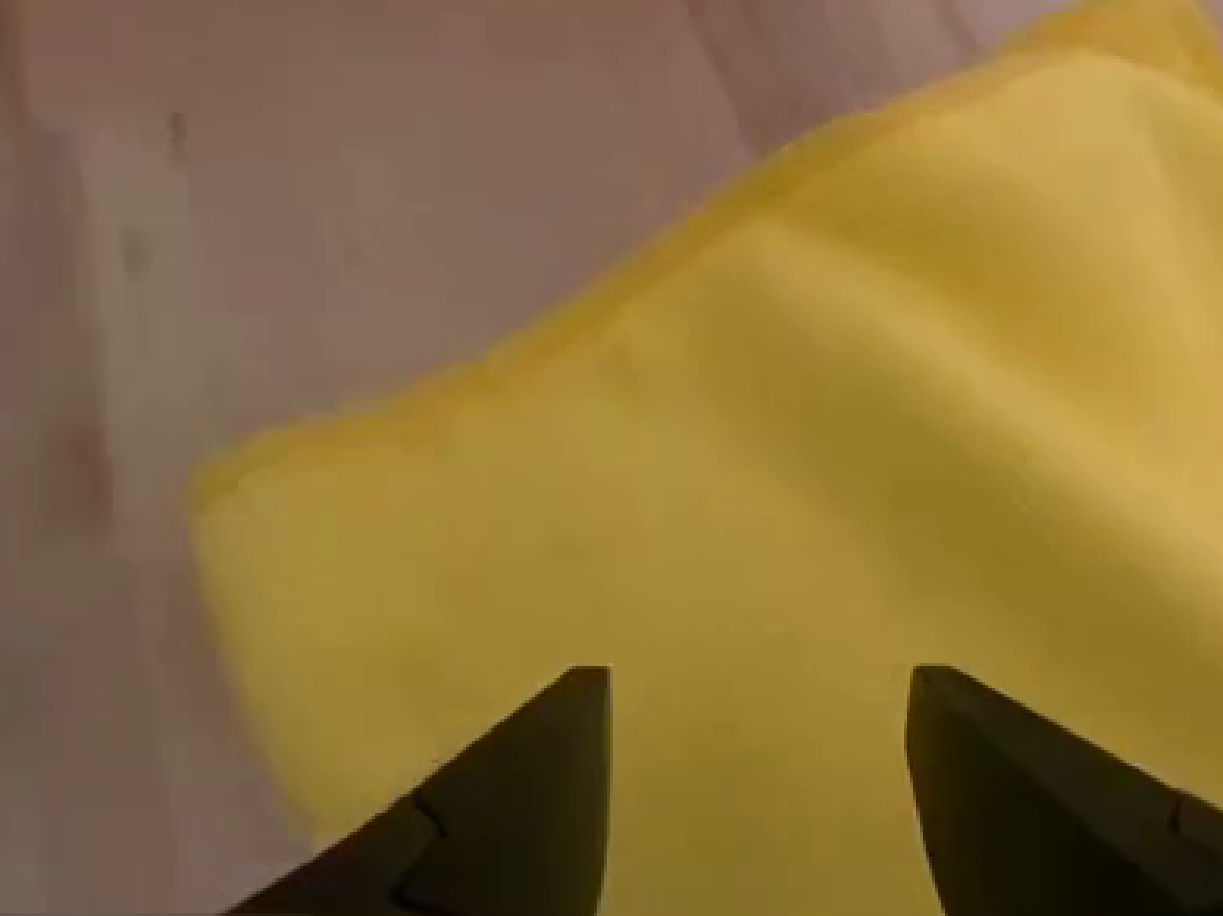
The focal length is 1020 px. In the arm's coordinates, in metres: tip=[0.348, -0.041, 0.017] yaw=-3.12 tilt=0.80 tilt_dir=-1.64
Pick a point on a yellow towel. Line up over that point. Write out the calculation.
Yellow towel: pixel (939, 495)
Going straight down, the gripper lands at: (746, 754)
Error right in the image ≈ 0.027 m
Error up in the image ≈ 0.035 m
Image right, in the arm's axes = (cos(yaw), sin(yaw)) = (cos(-3.12), sin(-3.12)) = (-1.000, -0.022)
Image up, in the arm's axes = (-sin(yaw), cos(yaw)) = (0.022, -1.000)
Move = error right × image right + error up × image up = 0.027 × (-1.000, -0.022) + 0.035 × (0.022, -1.000) = (-0.026, -0.036) m
Goal = tip + move = (0.348, -0.041) + (-0.026, -0.036) = (0.322, -0.077) m
Length of the move = √((-0.026)² + (-0.036)²) = 0.044 m
Lined up before moving (within 0.02 m)? 0.044 ≥ 0.02, so no
